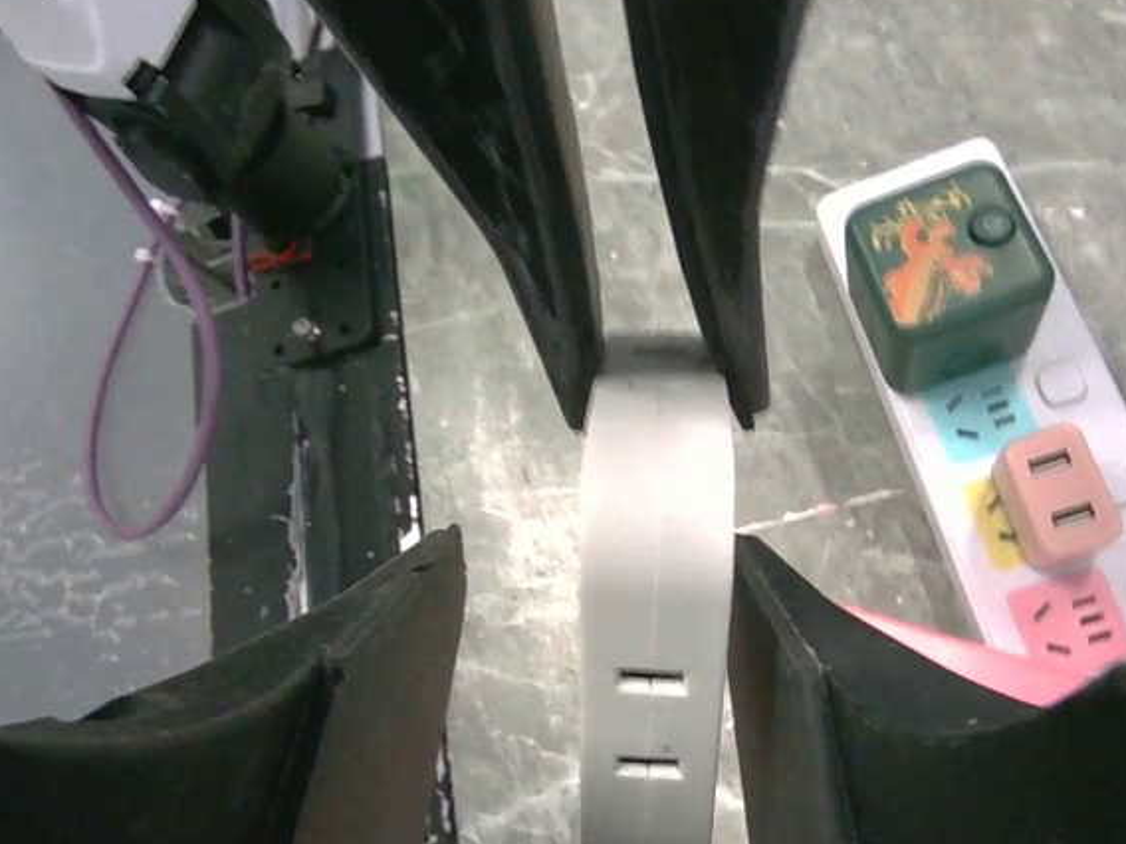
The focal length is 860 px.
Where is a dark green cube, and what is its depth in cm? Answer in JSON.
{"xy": [948, 260], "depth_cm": 28.7}
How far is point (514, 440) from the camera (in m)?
0.415
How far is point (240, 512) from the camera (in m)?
0.440
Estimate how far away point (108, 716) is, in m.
0.073
